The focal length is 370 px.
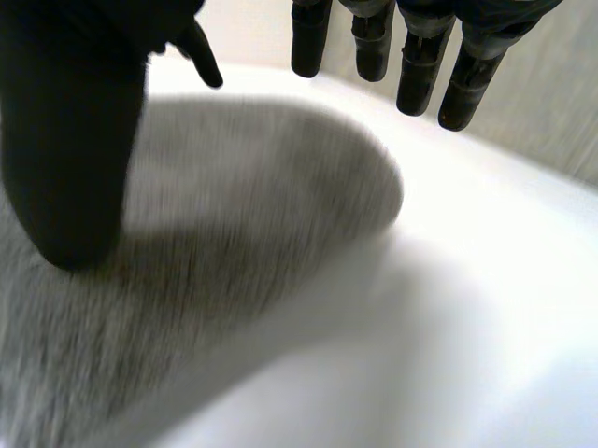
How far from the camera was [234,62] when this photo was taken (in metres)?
0.731

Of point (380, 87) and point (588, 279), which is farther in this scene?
point (380, 87)

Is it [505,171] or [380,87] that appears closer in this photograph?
[505,171]

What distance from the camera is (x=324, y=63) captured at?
839mm

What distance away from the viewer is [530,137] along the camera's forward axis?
53.7cm

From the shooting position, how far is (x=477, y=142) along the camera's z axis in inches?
23.48

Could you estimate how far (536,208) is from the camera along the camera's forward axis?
0.408m

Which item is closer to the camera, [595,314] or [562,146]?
[595,314]

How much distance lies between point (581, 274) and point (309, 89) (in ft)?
1.837

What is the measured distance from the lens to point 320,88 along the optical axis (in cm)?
74.6

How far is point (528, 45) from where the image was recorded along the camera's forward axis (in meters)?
0.520

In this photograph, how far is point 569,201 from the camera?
45.3cm

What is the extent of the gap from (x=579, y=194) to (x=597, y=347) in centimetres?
33.8

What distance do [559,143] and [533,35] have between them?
0.516 ft

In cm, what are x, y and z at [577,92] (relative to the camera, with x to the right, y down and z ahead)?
(37.5, -17.1, 48.5)

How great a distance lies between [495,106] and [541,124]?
2.84 inches

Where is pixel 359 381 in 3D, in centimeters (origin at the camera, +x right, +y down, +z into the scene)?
(3.3, 8.3, 18.9)
